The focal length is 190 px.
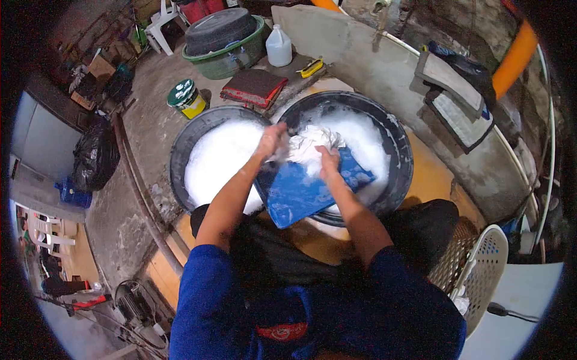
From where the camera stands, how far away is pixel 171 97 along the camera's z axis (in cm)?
75.3

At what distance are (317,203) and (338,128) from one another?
0.384 meters

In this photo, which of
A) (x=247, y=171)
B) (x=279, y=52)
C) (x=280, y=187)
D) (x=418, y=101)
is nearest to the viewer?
(x=247, y=171)

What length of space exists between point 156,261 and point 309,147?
102.1 centimetres

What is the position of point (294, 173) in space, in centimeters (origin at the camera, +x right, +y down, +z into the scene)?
(0.4, -1.7, 56.9)

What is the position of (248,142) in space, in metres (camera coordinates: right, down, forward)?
(-0.187, -0.154, 0.747)

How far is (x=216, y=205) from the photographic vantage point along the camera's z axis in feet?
1.049

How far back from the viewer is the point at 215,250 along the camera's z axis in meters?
0.285

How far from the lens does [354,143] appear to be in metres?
0.758

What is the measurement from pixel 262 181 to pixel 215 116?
451mm

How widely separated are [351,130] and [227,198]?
1.992ft

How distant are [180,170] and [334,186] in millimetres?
685

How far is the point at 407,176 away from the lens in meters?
0.570

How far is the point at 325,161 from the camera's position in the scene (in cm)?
54.1

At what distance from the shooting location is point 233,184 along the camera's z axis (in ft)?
1.203

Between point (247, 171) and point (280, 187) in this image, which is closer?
point (247, 171)

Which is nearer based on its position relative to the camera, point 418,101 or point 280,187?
point 280,187

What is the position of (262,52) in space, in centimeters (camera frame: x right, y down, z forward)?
(-18.1, -74.7, 88.8)

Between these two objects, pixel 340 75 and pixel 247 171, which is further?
pixel 340 75

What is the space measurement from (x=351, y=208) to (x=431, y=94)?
625mm

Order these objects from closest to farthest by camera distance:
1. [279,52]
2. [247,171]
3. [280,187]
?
[247,171], [280,187], [279,52]

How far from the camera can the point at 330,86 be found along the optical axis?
91.7 cm

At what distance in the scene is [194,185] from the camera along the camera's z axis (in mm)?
727
